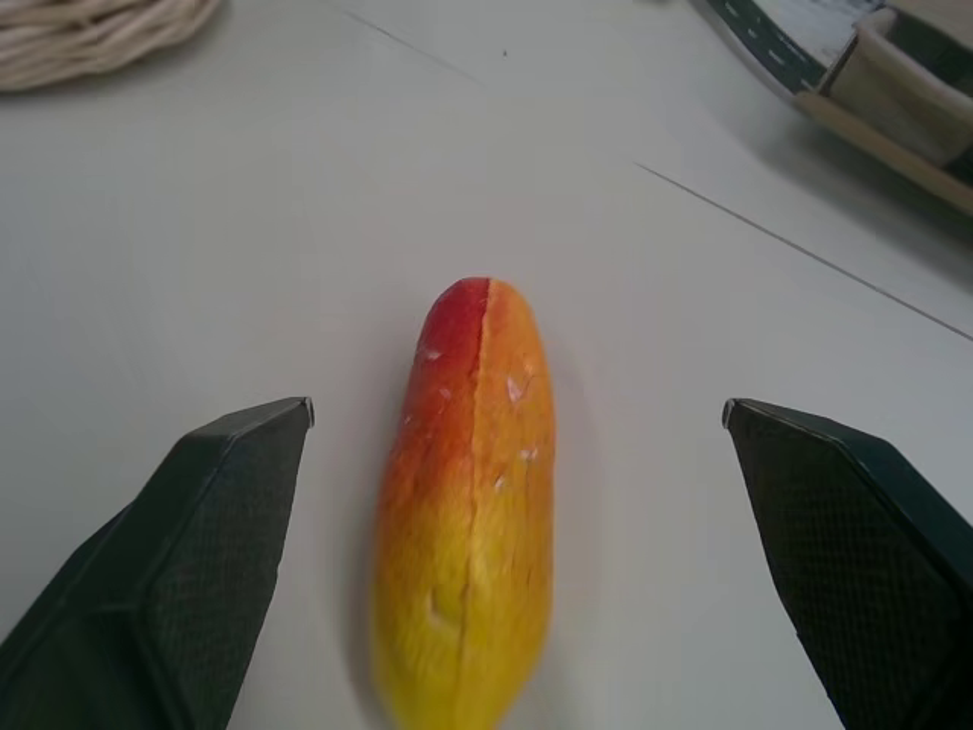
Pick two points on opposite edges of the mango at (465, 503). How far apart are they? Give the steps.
Physical size ≈ 4.2 cm
Edges: (379, 501), (554, 506)
Size in pixels = sqrt((554 - 379)^2 + (506 - 501)^2) = 175 px
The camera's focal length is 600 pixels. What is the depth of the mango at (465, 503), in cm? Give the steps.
Distance = focal length * physical size / size in pixels = 600 * 4.2 / 175 = 14.4 cm
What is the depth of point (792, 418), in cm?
8.3
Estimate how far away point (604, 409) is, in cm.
19.7
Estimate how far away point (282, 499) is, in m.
0.089
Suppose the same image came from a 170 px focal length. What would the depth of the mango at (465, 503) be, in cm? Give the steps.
Distance = focal length * physical size / size in pixels = 170 * 4.2 / 175 = 4.1 cm
